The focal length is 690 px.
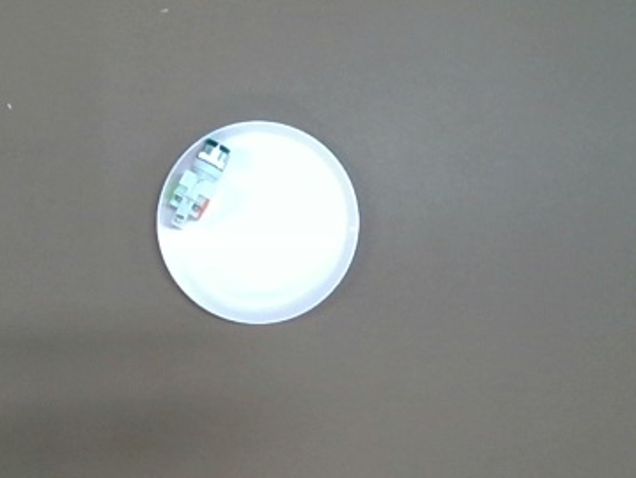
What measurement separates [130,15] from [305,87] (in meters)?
0.173

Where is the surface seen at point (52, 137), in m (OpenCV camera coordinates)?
(-0.246, -0.094, 0.625)

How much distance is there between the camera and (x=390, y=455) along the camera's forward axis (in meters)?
0.661

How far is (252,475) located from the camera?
64.7cm

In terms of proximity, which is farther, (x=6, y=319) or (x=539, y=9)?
(x=539, y=9)

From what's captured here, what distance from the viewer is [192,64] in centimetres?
63.8

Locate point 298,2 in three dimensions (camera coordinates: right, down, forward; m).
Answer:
(-0.019, -0.216, 0.647)

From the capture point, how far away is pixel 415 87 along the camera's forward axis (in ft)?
2.164

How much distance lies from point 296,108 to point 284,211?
9.6 cm

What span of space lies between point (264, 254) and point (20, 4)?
0.319 metres

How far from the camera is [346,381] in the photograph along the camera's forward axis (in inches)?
25.81

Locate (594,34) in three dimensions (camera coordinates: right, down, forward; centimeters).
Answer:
(25.6, -18.9, 67.7)

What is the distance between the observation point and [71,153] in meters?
0.627

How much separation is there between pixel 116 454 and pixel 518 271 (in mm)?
424

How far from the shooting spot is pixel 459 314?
66.6 centimetres

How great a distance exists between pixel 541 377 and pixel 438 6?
0.365 m

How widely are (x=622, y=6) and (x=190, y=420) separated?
562 mm

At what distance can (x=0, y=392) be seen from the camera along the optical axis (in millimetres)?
621

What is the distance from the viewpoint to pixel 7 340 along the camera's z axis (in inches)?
24.47
